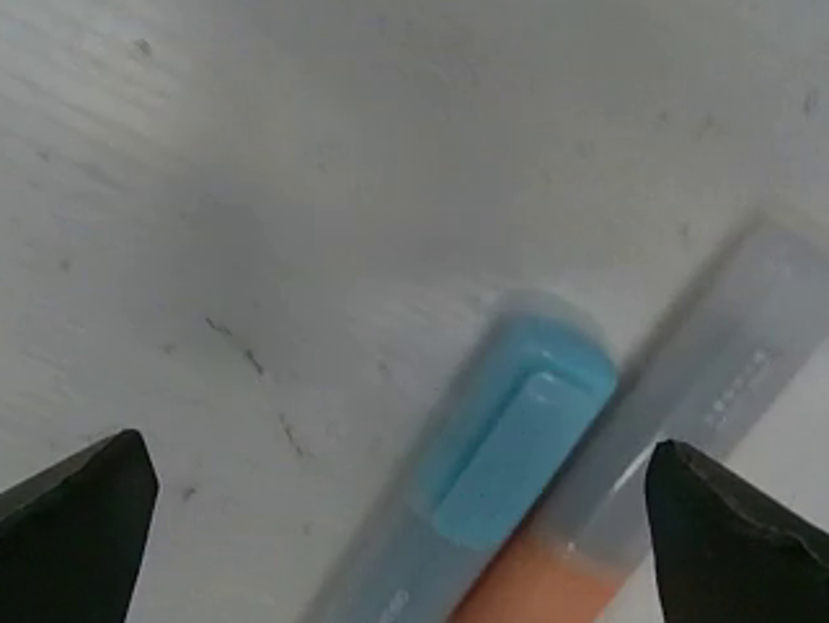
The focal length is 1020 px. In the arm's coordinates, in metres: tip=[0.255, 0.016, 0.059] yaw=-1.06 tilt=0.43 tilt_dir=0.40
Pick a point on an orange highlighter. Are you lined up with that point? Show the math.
Orange highlighter: pixel (781, 290)
Where the gripper would land: (395, 320)
Error right in the picture ≈ 0.073 m
Error up in the picture ≈ 0.005 m
Picture right, in the arm's axes = (cos(yaw), sin(yaw)) = (cos(-1.06), sin(-1.06)) = (0.489, -0.872)
Picture up, in the arm's axes = (-sin(yaw), cos(yaw)) = (0.872, 0.489)
Move = error right · picture right + error up · picture up = 0.073 · (0.489, -0.872) + 0.005 · (0.872, 0.489) = (0.040, -0.061) m
Target = tip + move = (0.255, 0.016) + (0.040, -0.061) = (0.295, -0.045) m
Distance to move = √(0.040² + (-0.061)²) = 0.073 m
Lined up (within 0.02 m)? 0.073 ≥ 0.02, so no
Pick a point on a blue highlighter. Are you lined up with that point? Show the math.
Blue highlighter: pixel (538, 378)
Where the gripper would land: (395, 320)
Error right in the picture ≈ 0.026 m
Error up in the picture ≈ -0.009 m
Picture right, in the arm's axes = (cos(yaw), sin(yaw)) = (cos(-1.06), sin(-1.06)) = (0.489, -0.872)
Picture up, in the arm's axes = (-sin(yaw), cos(yaw)) = (0.872, 0.489)
Move = error right · picture right + error up · picture up = 0.026 · (0.489, -0.872) + (-0.009) · (0.872, 0.489) = (0.005, -0.027) m
Target = tip + move = (0.255, 0.016) + (0.005, -0.027) = (0.260, -0.011) m
Distance to move = √(0.005² + (-0.027)²) = 0.027 m
Lined up (within 0.02 m)? 0.027 ≥ 0.02, so no
